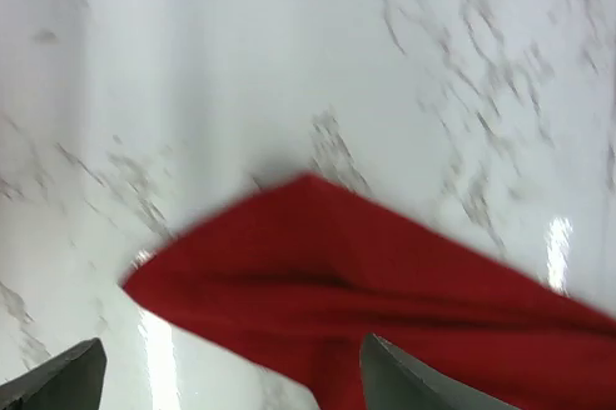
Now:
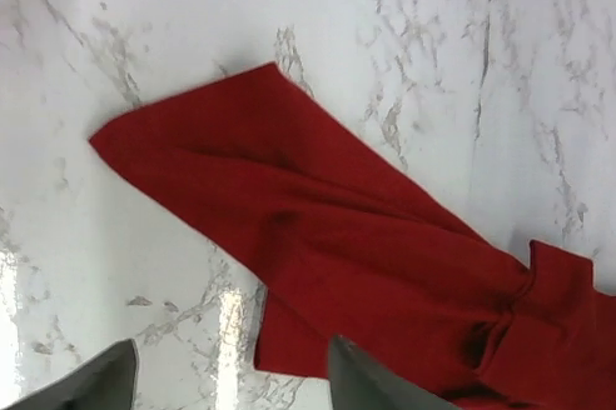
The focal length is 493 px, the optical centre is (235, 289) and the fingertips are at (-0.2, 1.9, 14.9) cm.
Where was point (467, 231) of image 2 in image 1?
[597, 321]
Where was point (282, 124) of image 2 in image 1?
[326, 235]
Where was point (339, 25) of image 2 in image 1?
[394, 92]
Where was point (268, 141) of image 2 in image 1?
[311, 257]
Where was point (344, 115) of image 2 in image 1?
[411, 200]
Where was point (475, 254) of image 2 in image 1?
[609, 355]
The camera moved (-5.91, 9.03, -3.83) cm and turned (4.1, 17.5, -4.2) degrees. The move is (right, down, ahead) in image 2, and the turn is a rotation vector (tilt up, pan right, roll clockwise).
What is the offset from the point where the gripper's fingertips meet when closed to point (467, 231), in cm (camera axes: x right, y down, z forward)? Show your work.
Match in image 1: (597, 321)
Lens distortion: small
With the camera's turn undone = (597, 321) rotated by (-4.1, -17.5, 4.2) degrees = (401, 367)
Parallax in y = 367 - 231 = 136 px
Pixels from centre = 367 - 289 = 78 px
Depth = (focal length * move down - pixels from centre * move ahead) / parallax = (493 * 9.03 - 78 * (-3.83)) / 136 = (4451.79 - (-298.74)) / 136 = 4750.53 / 136 = 34.9 cm
Right of the camera: about 16.6 cm
Down from the camera: about -4.1 cm
Offset = (right, down, depth) - fingertips = (16.6, -4.1, 34.9) - (-0.2, 1.9, 14.9) = (16.8, -6.0, 20.0) cm
Would the fingertips close on that exact spot? no
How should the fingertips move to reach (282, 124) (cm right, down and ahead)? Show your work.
Match in image 1: (326, 235)
Lens distortion: small
With the camera's turn undone = (326, 235) rotated by (-4.1, -17.5, 4.2) degrees = (176, 272)
Parallax in y = 272 - 124 = 148 px
Pixels from centre = 272 - 289 = -17 px
Depth = (focal length * move down - pixels from centre * move ahead) / parallax = (493 * 9.03 - (-17) * (-3.83)) / 148 = (4451.79 - 65.11) / 148 = 4386.68 / 148 = 29.6 cm
Right of the camera = (x - centre x) * depth / focal length = (282 - 235) * 29.6 / 493 = 2.8 cm
Down from the camera = (y - centre y) * depth / focal length = (124 - 289) * 29.6 / 493 = -9.9 cm
Offset = (right, down, depth) - fingertips = (2.8, -9.9, 29.6) - (-0.2, 1.9, 14.9) = (3.0, -11.8, 14.7) cm
Would the fingertips close on that exact spot? no
